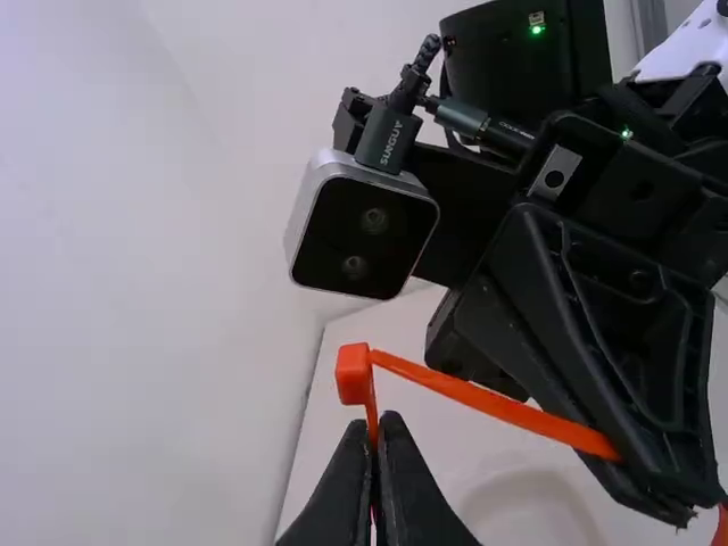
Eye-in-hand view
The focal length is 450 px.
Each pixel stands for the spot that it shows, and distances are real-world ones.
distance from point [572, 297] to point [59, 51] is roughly 730 mm
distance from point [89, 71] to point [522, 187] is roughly 704 mm
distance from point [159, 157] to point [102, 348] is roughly 356 mm
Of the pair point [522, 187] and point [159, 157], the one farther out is point [159, 157].
